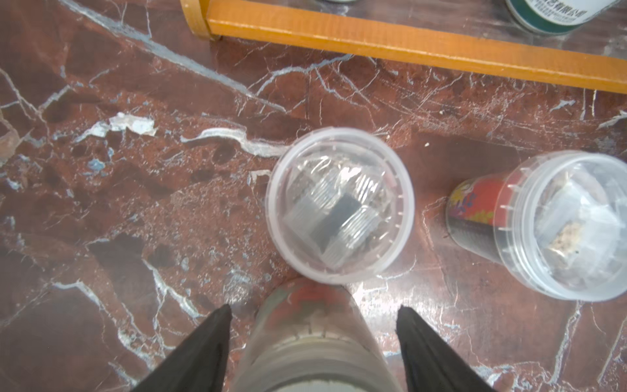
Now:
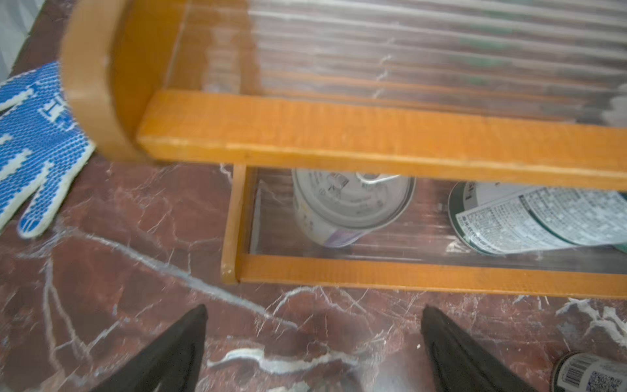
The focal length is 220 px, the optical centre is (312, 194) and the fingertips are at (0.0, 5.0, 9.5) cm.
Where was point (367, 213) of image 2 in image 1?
out of view
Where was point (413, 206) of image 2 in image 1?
out of view
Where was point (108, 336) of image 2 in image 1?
[60, 101]
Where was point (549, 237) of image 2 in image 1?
out of view
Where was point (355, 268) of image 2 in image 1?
[363, 27]
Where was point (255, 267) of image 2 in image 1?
[229, 10]
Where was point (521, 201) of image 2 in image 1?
out of view
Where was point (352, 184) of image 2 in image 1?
out of view
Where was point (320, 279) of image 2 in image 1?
[315, 32]
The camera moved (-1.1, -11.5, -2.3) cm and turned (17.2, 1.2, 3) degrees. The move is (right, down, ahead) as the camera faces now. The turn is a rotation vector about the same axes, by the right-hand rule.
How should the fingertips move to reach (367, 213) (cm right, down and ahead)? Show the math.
Same point in image 1: out of view, so can't triangulate
Depth by eye ≈ 12.5 cm
Right of the camera = (x − centre x) × depth ÷ focal length = (367 − 312) × 12.5 ÷ 220 = 3.1 cm
Down from the camera = (y − centre y) × depth ÷ focal length = (213 − 194) × 12.5 ÷ 220 = 1.1 cm
Offset = (right, down, depth) − fingertips = (3.1, 1.1, 12.5) − (0.0, 5.0, 9.5) = (3.1, -3.9, 3.0) cm
Between the fingers? no
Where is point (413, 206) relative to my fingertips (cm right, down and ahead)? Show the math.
Same point in image 1: out of view, so can't triangulate
Depth by eye ≈ 22.9 cm
Right of the camera = (x − centre x) × depth ÷ focal length = (413 − 312) × 22.9 ÷ 220 = 10.5 cm
Down from the camera = (y − centre y) × depth ÷ focal length = (206 − 194) × 22.9 ÷ 220 = 1.2 cm
Offset = (right, down, depth) − fingertips = (10.5, 1.2, 22.9) − (0.0, 5.0, 9.5) = (10.5, -3.8, 13.4) cm
Between the fingers? no
